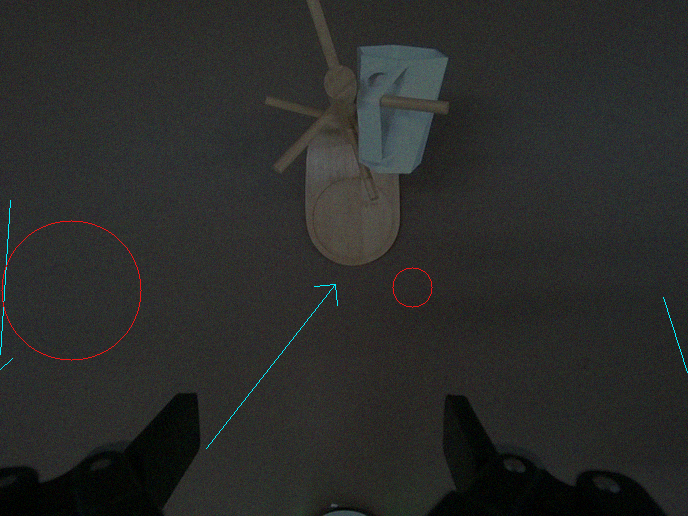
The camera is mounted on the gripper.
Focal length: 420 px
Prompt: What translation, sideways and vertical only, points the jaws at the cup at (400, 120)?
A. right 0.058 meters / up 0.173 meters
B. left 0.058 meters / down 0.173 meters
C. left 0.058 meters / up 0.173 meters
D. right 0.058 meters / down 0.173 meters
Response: A.

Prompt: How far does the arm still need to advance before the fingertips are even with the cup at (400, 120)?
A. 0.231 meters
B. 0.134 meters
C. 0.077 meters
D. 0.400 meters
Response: A.

